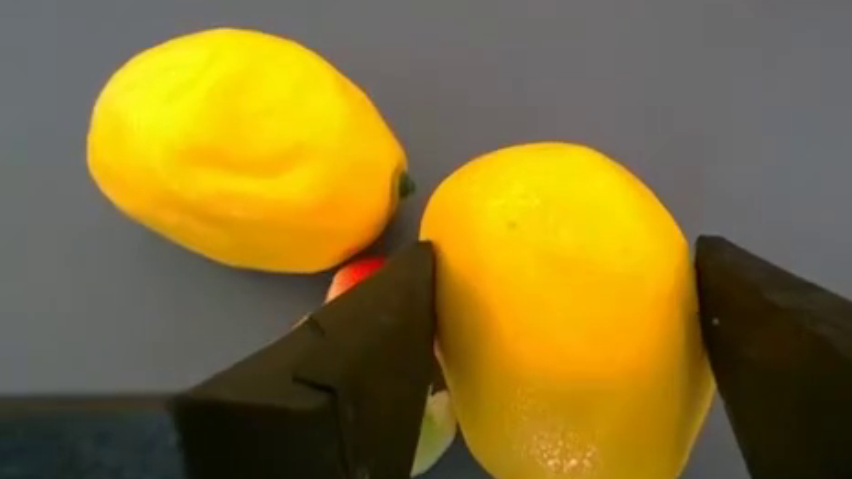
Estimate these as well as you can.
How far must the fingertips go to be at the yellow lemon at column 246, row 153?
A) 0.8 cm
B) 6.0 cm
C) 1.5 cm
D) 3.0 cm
B) 6.0 cm
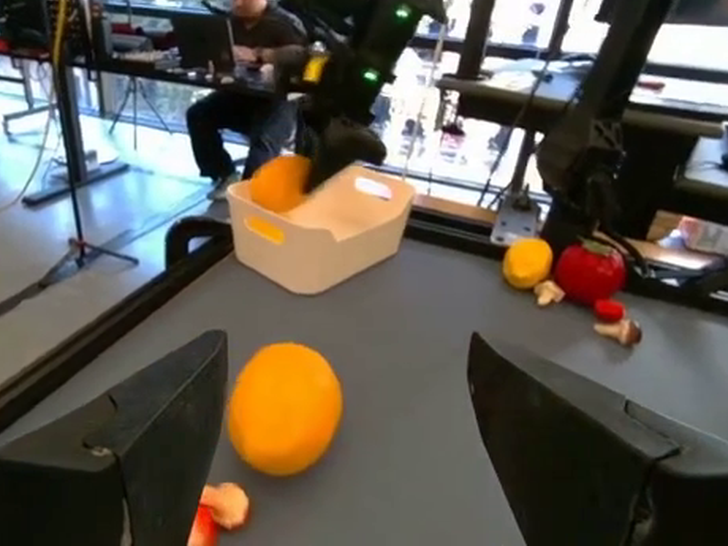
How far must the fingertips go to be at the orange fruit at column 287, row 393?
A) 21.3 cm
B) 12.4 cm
A) 21.3 cm
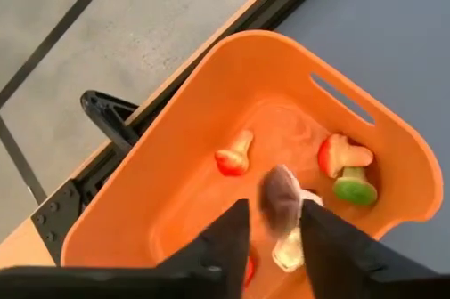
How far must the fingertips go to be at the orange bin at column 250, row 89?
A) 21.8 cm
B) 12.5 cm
B) 12.5 cm
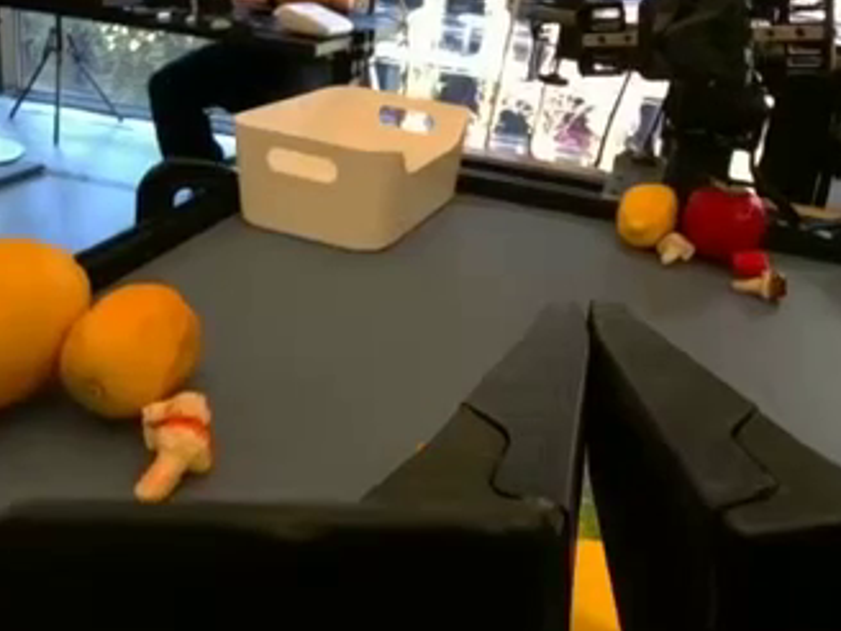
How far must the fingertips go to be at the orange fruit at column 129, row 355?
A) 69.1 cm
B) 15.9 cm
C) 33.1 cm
C) 33.1 cm
